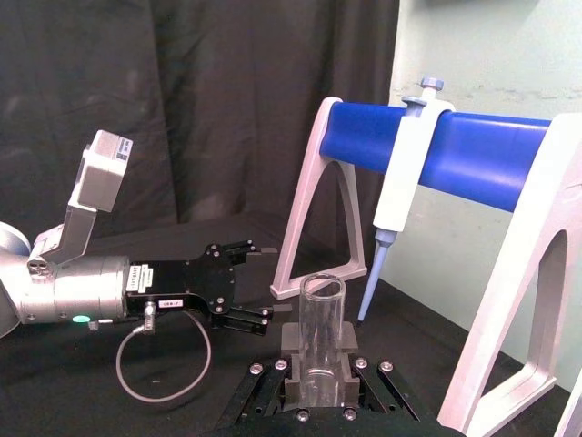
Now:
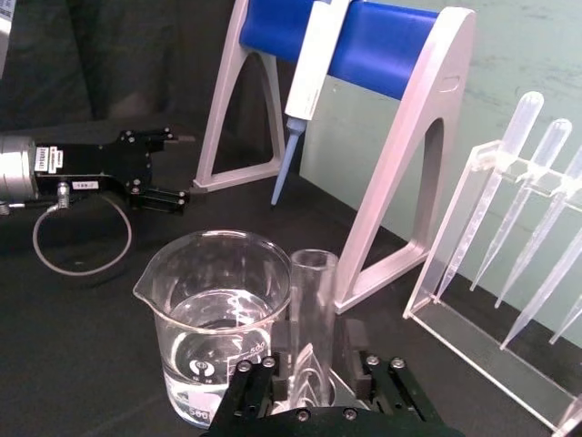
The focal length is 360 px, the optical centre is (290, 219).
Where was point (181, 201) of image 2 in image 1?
[264, 321]
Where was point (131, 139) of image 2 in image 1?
[216, 254]
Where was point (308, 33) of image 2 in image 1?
[397, 146]
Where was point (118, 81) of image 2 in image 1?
[202, 188]
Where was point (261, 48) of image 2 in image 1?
[341, 158]
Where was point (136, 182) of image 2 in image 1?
[220, 300]
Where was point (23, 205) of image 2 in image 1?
[111, 321]
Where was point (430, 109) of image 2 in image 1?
[553, 221]
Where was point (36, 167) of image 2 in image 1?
[128, 287]
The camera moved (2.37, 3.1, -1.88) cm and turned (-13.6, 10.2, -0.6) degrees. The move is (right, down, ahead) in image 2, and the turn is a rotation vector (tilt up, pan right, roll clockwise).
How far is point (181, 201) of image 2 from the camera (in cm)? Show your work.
Match in image 1: (264, 321)
Lens distortion: small
Corrected for the turn = (264, 321) rotated by (13.6, -10.2, 0.6) degrees = (199, 234)
Parallax in y = 234 - 201 = 33 px
Pixels from centre = 234 - 219 = 15 px
Depth = (focal length × move down - pixels from centre × move ahead) / parallax = (360 × 3.1 - 15 × (-1.88)) / 33 = (1116 - (-28.2)) / 33 = 1144.2 / 33 = 34.7 cm
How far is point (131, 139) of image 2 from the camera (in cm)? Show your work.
Match in image 1: (216, 254)
Lens distortion: small
Corrected for the turn = (216, 254) rotated by (13.6, -10.2, 0.6) degrees = (145, 166)
Parallax in y = 166 - 139 = 27 px
Pixels from centre = 166 - 219 = -53 px
Depth = (focal length × move down - pixels from centre × move ahead) / parallax = (360 × 3.1 - (-53) × (-1.88)) / 27 = (1116 - 99.64) / 27 = 1016.36 / 27 = 37.6 cm
